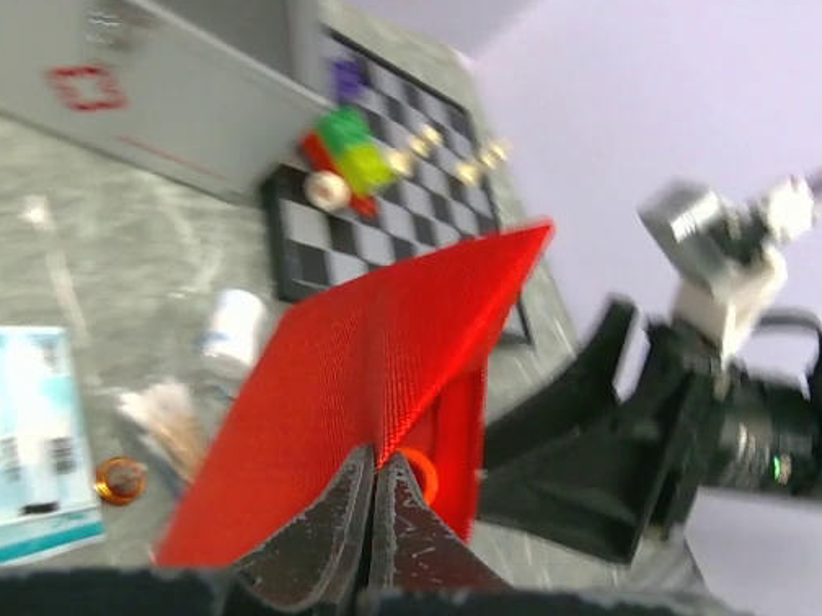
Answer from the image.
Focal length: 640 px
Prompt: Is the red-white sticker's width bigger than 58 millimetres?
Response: No.

